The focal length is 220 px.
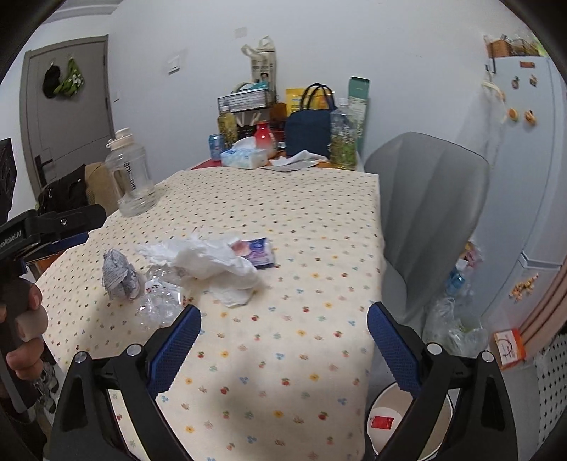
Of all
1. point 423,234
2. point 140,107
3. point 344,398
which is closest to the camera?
point 344,398

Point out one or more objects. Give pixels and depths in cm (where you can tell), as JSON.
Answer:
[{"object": "table", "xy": [319, 220], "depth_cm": 38.8}, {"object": "paper bin", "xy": [386, 418]}]

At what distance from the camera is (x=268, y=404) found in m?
0.148

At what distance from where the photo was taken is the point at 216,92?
94.9 centimetres

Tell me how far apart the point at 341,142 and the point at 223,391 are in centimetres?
65.8

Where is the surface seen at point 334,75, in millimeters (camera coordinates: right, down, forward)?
(237, -784, 772)

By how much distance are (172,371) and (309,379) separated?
0.450 feet

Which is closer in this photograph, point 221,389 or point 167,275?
point 221,389

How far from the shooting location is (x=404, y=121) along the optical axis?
2.618ft

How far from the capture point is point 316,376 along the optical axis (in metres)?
0.170

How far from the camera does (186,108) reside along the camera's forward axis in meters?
1.038

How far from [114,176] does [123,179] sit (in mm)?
26

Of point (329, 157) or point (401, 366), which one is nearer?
point (401, 366)

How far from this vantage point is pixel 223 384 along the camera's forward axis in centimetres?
16.3

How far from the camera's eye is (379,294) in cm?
25.3

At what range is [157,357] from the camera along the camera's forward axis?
0.210ft

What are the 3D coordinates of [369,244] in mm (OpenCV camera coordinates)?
(136, 1, 327)

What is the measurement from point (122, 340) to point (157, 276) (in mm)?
97
